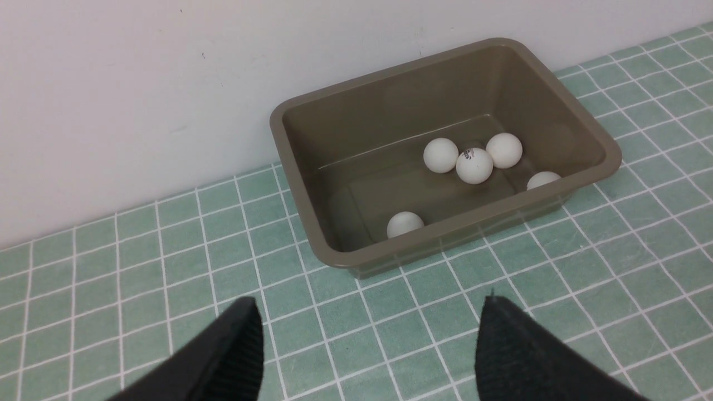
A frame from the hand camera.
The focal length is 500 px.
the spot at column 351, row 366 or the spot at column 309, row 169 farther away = spot at column 309, row 169
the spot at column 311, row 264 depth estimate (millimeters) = 544
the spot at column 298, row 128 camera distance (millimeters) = 566
